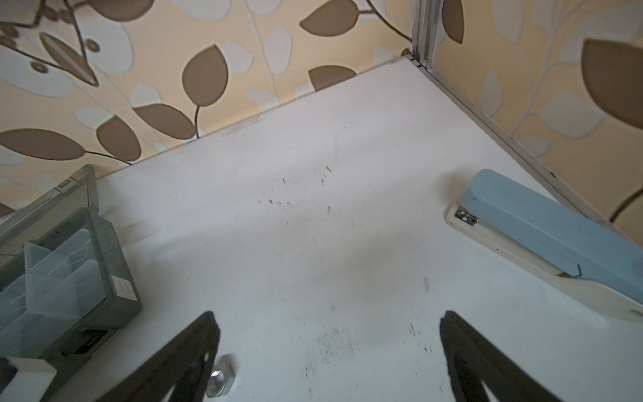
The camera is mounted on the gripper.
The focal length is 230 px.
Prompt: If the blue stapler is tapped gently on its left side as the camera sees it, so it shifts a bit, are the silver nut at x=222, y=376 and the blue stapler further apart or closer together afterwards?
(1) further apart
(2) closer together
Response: 1

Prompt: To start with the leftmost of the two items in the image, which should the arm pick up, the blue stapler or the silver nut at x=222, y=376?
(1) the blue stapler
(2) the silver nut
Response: 2

